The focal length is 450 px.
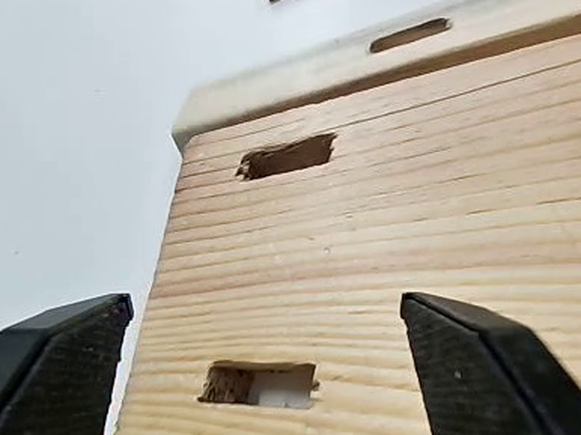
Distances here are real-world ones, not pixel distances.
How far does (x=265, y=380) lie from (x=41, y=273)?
0.534 feet

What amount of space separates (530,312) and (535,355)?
6.2cm

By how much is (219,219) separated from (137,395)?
7.2cm

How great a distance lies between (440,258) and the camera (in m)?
0.139

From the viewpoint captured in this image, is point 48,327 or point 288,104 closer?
point 48,327

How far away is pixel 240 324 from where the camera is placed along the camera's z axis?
0.488ft

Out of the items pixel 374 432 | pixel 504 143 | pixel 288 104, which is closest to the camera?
pixel 374 432

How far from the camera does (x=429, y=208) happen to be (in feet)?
0.490

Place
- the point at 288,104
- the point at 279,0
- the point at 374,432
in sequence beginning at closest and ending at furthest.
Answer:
the point at 374,432 → the point at 288,104 → the point at 279,0

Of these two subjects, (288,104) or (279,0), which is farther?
(279,0)

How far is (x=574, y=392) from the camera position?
0.060m

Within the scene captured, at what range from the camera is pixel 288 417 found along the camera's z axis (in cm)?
12.7

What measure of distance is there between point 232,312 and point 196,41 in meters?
0.217

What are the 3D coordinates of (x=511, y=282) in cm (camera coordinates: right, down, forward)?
(5.9, 1.8, 12.8)

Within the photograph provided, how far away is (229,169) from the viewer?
19.4cm

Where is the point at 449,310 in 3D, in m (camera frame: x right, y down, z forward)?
(0.028, 0.017, 0.081)

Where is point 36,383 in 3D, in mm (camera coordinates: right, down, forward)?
(-36, 23, 60)

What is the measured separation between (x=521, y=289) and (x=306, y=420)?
0.223ft

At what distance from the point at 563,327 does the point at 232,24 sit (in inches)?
10.11

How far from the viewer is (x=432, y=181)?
155 millimetres

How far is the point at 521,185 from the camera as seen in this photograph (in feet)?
0.470

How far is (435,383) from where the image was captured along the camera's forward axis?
82 mm

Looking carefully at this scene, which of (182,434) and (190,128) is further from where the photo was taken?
(190,128)
